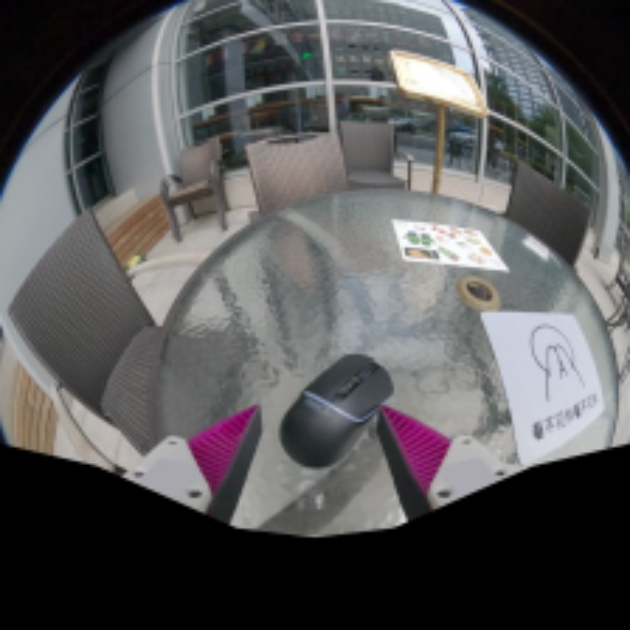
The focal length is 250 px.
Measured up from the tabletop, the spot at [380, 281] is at 0.0 cm.
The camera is 21.8 cm above the tabletop.
